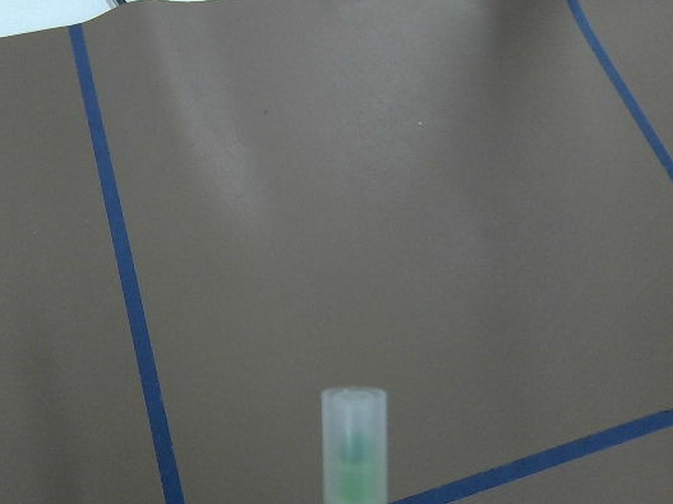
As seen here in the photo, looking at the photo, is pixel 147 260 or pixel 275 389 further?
pixel 147 260

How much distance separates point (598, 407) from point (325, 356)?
0.174 m

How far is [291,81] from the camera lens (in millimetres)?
454

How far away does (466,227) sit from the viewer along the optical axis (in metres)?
0.417

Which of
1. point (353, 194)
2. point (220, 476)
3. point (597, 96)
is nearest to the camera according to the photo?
point (220, 476)

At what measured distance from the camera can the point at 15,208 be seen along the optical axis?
1.275 feet

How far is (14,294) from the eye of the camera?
36.5cm

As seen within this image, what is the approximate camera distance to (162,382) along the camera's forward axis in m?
0.352

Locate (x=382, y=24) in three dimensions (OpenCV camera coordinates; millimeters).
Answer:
(37, -183, 485)

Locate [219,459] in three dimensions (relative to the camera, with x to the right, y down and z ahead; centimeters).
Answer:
(-6.8, 12.1, 33.7)

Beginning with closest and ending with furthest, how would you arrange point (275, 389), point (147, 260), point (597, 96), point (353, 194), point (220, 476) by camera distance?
1. point (220, 476)
2. point (275, 389)
3. point (147, 260)
4. point (353, 194)
5. point (597, 96)

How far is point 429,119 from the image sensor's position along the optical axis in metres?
0.452

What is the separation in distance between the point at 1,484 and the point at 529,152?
408mm

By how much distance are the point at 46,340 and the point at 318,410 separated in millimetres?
172

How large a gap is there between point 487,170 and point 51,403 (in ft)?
1.081

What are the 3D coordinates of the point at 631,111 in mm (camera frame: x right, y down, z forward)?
(229, -109, 473)

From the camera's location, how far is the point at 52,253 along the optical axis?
378 mm

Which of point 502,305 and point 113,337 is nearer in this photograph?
point 113,337

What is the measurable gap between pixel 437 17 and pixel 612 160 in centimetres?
17.9

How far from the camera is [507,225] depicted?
421 mm

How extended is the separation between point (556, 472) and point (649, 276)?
0.508 ft

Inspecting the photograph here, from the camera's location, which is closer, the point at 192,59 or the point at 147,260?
the point at 147,260

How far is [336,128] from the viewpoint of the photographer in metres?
0.440
